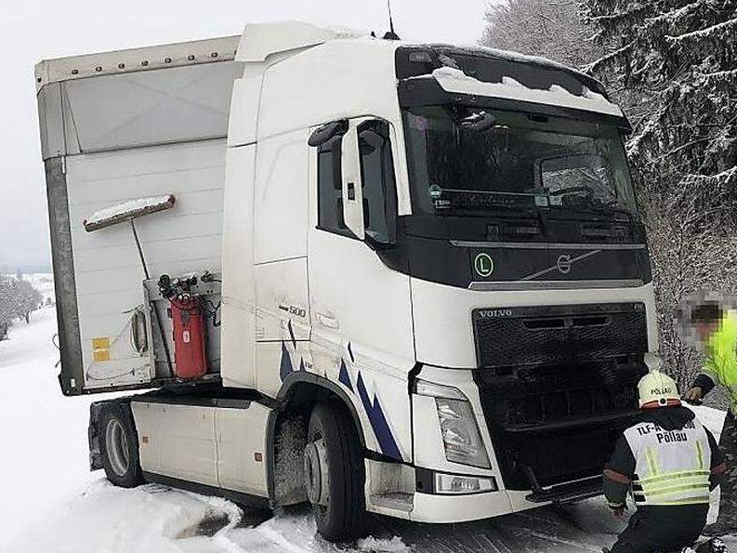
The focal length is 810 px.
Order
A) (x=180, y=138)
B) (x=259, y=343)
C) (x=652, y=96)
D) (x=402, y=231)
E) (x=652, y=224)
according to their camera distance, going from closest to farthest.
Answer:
(x=402, y=231) → (x=259, y=343) → (x=180, y=138) → (x=652, y=224) → (x=652, y=96)

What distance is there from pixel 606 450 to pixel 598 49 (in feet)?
62.7

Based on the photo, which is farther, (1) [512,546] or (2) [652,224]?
(2) [652,224]

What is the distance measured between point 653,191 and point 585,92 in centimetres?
1077

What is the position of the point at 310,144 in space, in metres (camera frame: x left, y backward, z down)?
(0.38, -5.40, -0.88)

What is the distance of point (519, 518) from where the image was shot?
5789 mm

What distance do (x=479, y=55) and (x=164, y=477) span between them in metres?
4.88

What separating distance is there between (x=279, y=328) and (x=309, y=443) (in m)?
0.87

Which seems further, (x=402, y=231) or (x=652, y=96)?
(x=652, y=96)

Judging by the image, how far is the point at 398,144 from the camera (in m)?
4.93

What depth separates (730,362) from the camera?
470 centimetres

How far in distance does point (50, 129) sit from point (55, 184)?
51 cm

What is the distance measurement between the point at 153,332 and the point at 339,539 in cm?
299

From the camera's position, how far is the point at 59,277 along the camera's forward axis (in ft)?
24.9

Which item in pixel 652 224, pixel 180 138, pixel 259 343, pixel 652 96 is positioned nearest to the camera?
pixel 259 343

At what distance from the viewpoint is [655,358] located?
5400 mm

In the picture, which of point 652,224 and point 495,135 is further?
point 652,224

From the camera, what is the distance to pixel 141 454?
8.07 meters

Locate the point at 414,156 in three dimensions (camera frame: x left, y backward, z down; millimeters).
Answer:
(-283, -4879, -728)

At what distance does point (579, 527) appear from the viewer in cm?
549

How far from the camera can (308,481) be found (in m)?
5.86

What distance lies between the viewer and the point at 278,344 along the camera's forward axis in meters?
6.02

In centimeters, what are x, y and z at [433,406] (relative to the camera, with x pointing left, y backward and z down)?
(-38, -470, 76)
